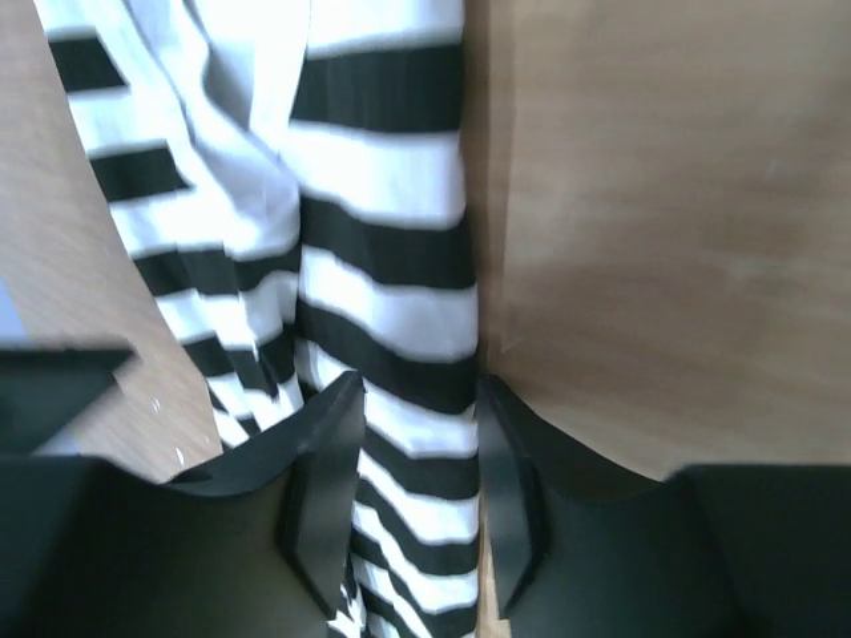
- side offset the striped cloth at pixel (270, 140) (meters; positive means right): -0.046
